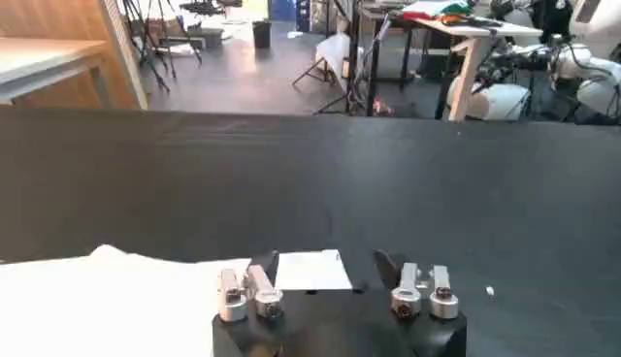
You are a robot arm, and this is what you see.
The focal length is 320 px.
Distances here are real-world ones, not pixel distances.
distance from the point at (421,166) to the point at (421,151) is roughly 3.7 cm
From the point at (8,220) to the point at (153,251) it is 15.4 cm.
The point at (244,96) is more remote from the camera than the point at (8,220) by 276.3 cm.
The distance between the lens and the point at (153,251) is 25.6 cm.
Between the point at (534,241) and the point at (421,151), the greater distance from the camera belongs to the point at (421,151).
